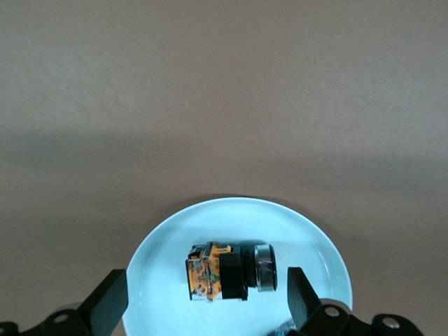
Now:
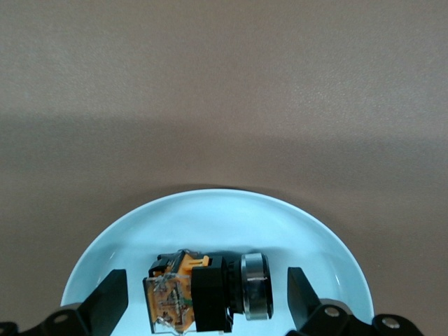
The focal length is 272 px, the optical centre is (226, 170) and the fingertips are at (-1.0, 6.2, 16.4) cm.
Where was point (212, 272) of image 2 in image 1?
[234, 256]
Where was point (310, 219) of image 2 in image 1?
[304, 220]
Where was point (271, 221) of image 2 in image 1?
[276, 221]
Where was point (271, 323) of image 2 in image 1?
[276, 295]
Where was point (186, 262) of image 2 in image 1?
[214, 250]
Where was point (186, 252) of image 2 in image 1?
[213, 243]
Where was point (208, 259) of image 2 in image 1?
[230, 248]
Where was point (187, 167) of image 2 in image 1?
[215, 181]
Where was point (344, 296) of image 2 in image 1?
[331, 281]
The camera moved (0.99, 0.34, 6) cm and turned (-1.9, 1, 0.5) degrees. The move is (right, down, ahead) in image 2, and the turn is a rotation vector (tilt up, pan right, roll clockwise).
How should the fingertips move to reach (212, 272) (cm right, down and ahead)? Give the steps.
Same point in image 1: (234, 256)
Lens distortion: small
Without the rotation = (234, 256) rotated by (1.9, -1, -0.5) degrees = (230, 246)
Shift in y = 246 - 272 = -26 px
Pixels from centre = 246 - 170 = 76 px
Depth = (focal length · move down - pixels from centre · move ahead) / shift = (272 · 0.34 - 76 · 6) / (-26) = (92.48 - 456) / (-26) = -363.52 / (-26) = 14.0 cm
Right of the camera = (x - centre x) · depth / focal length = (212 - 226) · 14.0 / 272 = -0.7 cm
Down from the camera = (y - centre y) · depth / focal length = (272 - 170) · 14.0 / 272 = 5.2 cm
From the fingertips = (right, down, depth) - fingertips = (-0.7, 5.2, 14.0) - (-1.0, 6.2, 16.4) = (0.3, -1.0, -2.4) cm
Is that point where the fingertips would close? maybe
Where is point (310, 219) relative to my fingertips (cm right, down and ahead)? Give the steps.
Same point in image 1: (304, 220)
Lens distortion: small
Without the rotation = (304, 220) rotated by (1.9, -1, -0.5) degrees = (299, 210)
Shift in x = 299 - 310 = -11 px
Pixels from centre = 299 - 226 = 73 px
Depth = (focal length · move right - pixels from centre · move ahead) / shift = (272 · 0.99 - 73 · 6) / (-11) = (269.28 - 438) / (-11) = -168.72 / (-11) = 15.3 cm
Right of the camera = (x - centre x) · depth / focal length = (310 - 226) · 15.3 / 272 = 4.7 cm
Down from the camera = (y - centre y) · depth / focal length = (219 - 170) · 15.3 / 272 = 2.8 cm
From the fingertips = (right, down, depth) - fingertips = (4.7, 2.8, 15.3) - (-1.0, 6.2, 16.4) = (5.7, -3.4, -1.1) cm
Is that point where the fingertips would close? no
